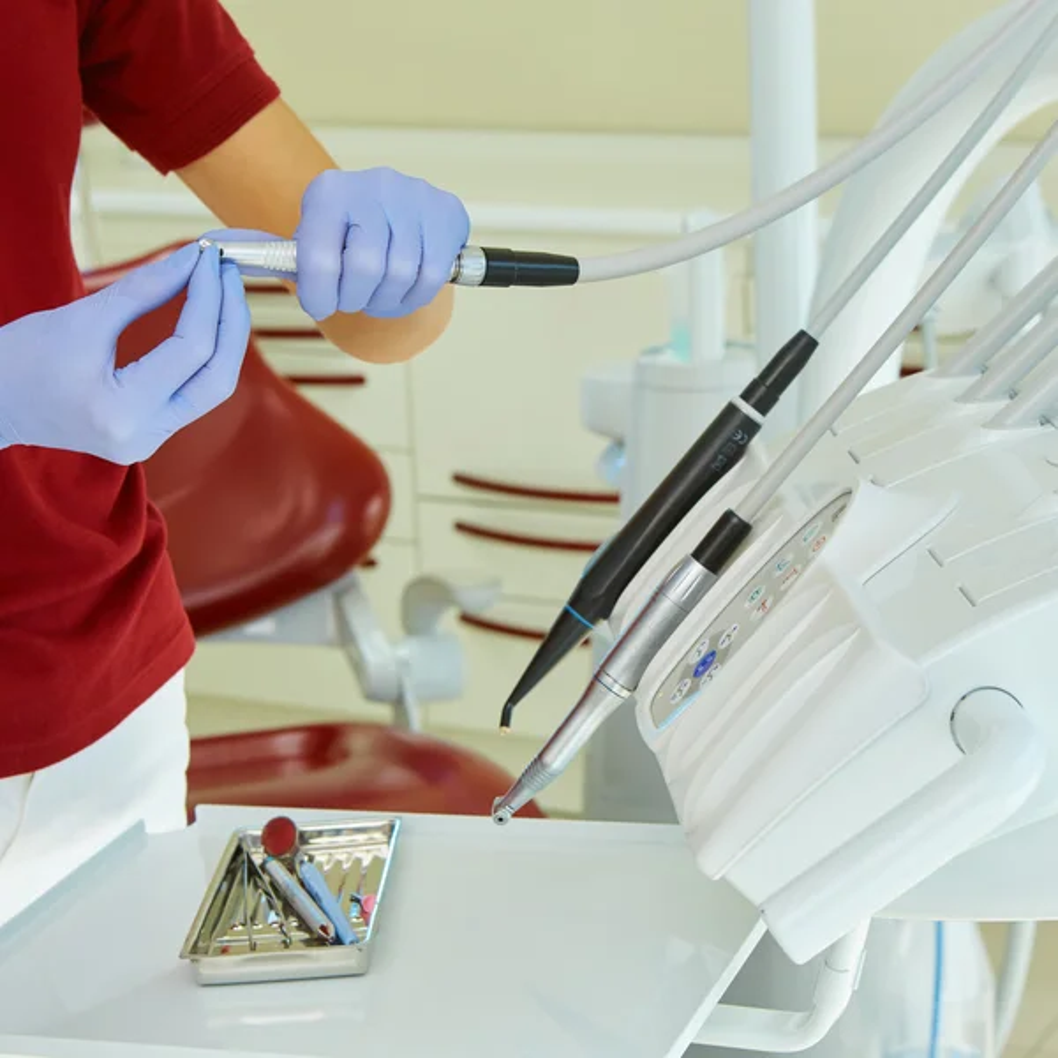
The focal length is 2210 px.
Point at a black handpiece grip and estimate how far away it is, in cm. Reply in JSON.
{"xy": [528, 268], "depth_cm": 106.7}
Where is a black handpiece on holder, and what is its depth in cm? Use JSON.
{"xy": [662, 512], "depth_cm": 109.8}
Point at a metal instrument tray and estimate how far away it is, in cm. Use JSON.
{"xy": [268, 923], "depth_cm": 108.1}
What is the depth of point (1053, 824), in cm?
89.6
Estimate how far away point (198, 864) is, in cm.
115.3
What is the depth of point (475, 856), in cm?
114.6
